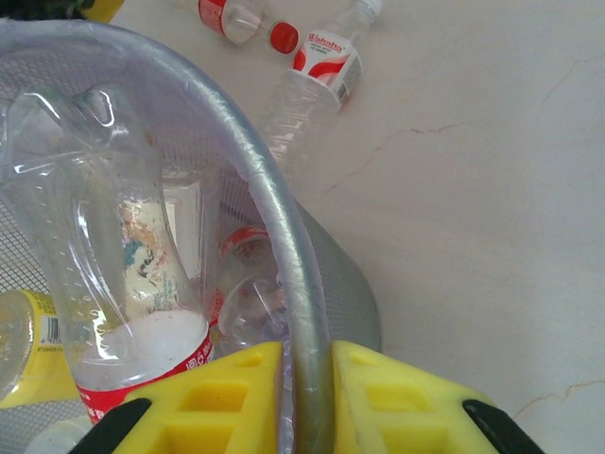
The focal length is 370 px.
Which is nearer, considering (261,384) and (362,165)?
(261,384)

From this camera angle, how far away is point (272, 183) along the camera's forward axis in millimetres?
98

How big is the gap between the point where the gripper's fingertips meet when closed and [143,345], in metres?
0.098

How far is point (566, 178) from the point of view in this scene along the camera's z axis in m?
0.320

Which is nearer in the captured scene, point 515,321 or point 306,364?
point 306,364

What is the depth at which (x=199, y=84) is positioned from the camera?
0.113m

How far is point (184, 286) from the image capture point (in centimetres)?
17.9

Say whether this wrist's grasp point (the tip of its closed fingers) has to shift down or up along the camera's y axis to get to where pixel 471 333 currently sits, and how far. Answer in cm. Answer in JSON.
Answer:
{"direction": "down", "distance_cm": 5.8}

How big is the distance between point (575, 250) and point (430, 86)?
202mm

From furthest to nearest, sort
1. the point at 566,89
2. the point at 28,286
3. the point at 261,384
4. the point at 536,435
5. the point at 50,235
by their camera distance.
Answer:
the point at 566,89 > the point at 536,435 > the point at 28,286 > the point at 50,235 > the point at 261,384

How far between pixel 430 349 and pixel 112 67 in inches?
12.30

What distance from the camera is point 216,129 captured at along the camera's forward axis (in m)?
0.111

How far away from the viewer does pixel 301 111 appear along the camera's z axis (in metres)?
0.360

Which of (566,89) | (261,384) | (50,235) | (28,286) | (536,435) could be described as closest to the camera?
(261,384)

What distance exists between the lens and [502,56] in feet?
1.181

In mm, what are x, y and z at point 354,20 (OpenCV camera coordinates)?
(55, -212, 378)

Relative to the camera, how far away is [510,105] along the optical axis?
347 mm

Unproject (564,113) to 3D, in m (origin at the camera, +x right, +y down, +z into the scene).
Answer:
(0.238, -0.103, 0.331)

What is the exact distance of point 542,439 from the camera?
287mm

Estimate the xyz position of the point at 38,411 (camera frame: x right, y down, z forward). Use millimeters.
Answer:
(-157, 110, 220)

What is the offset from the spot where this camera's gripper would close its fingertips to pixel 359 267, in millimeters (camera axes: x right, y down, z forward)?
(56, 5, 268)

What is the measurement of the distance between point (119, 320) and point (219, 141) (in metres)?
0.100

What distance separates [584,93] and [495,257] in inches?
6.64

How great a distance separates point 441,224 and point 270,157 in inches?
11.01

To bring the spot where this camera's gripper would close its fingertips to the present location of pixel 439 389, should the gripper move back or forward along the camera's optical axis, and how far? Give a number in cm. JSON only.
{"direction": "back", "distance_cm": 2.7}

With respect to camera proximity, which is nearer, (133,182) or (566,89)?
(133,182)

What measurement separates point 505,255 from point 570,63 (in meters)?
0.189
